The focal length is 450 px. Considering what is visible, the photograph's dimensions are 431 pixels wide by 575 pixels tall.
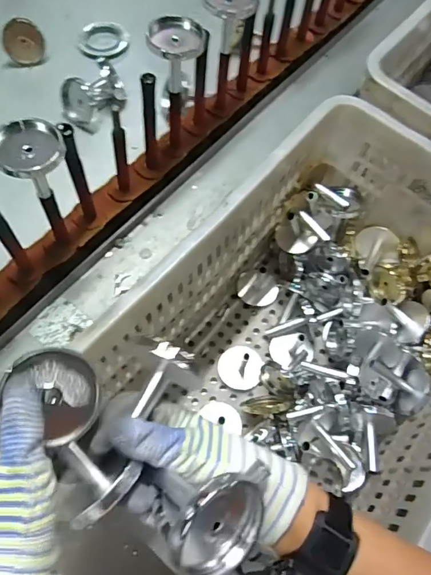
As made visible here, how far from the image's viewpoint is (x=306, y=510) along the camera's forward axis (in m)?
0.325

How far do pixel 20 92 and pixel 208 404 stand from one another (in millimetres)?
561

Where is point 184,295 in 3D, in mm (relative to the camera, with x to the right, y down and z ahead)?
(-36, 10, 539)

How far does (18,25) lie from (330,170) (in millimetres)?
520

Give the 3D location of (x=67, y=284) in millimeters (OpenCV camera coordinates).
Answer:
(-185, -3, 568)

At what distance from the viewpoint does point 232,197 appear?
50.0 cm

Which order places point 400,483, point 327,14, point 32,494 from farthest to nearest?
point 327,14 > point 400,483 > point 32,494

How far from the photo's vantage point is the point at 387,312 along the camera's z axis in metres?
0.646

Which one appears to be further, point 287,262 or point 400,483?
point 287,262

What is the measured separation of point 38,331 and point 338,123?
1.484 feet

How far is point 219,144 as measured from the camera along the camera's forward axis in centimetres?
66.0

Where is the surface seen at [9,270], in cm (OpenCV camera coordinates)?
(-24.4, -2.1, 53.7)

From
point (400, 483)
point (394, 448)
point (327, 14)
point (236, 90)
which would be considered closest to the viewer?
point (400, 483)

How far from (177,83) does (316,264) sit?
0.331m

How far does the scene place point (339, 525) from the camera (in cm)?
32.3

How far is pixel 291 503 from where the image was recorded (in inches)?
12.83

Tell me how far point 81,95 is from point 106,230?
8.60 inches

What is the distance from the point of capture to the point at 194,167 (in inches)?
25.30

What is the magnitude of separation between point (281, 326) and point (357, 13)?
0.549 m

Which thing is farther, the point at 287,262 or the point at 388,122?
the point at 287,262

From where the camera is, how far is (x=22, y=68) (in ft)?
2.372

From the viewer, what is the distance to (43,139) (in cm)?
42.9
